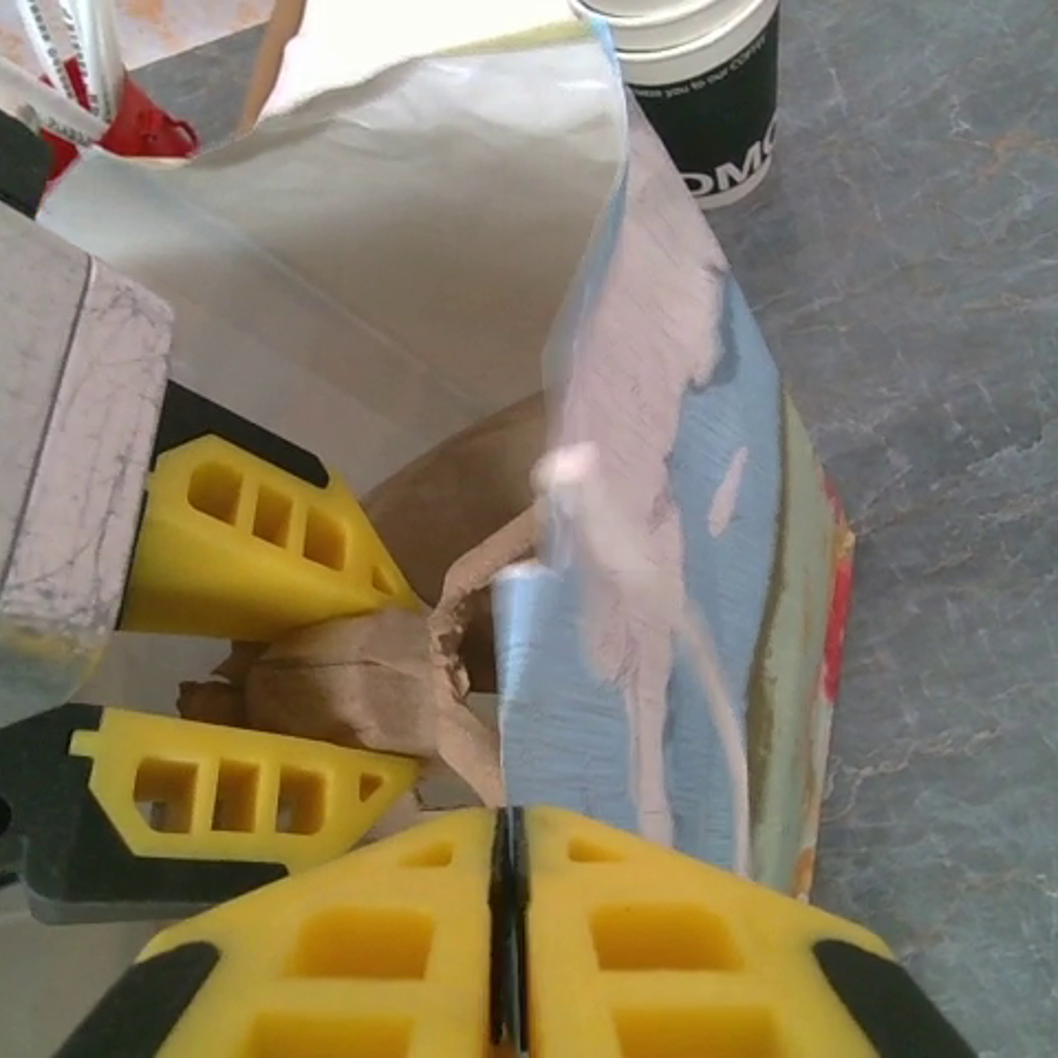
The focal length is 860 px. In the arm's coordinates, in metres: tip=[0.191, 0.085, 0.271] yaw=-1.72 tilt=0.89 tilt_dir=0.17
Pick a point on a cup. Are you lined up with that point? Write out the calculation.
Cup: pixel (695, 56)
Where the gripper would land if lowered vertically: (765, 854)
Offset right in the image ~ 0.015 m, after correcting for the viewing angle (in raw pixels, the point is left of the landing spot)
Offset up in the image ~ 0.293 m
Image right, in the arm's axes = (cos(yaw), sin(yaw)) = (cos(-1.72), sin(-1.72)) = (-0.149, -0.989)
Image up, in the arm's axes = (-sin(yaw), cos(yaw)) = (0.989, -0.149)
Move = offset right * image right + offset up * image up = 0.015 * (-0.149, -0.989) + 0.293 * (0.989, -0.149) = (0.288, -0.058) m
New position = tip + move = (0.191, 0.085) + (0.288, -0.058) = (0.479, 0.027) m
Length of the move = sqrt(0.288**2 + (-0.058)**2) = 0.294 m
Lined up (within 0.02 m)? 0.294 >= 0.02, so no
